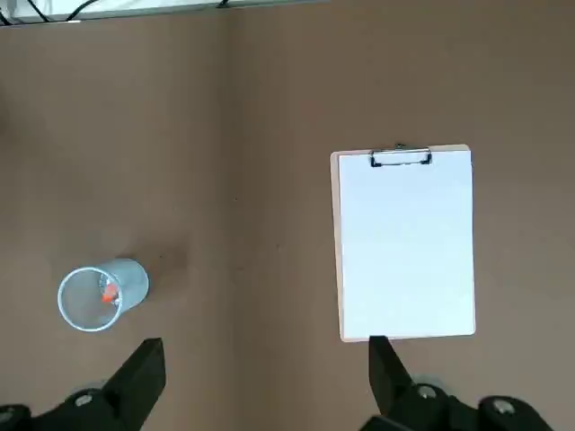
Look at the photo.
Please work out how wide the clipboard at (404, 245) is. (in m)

Maybe 0.224 m.

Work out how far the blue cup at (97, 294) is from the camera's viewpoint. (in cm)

Estimated at 53.3 cm.

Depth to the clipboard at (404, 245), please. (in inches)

Depth: 22.2 in.

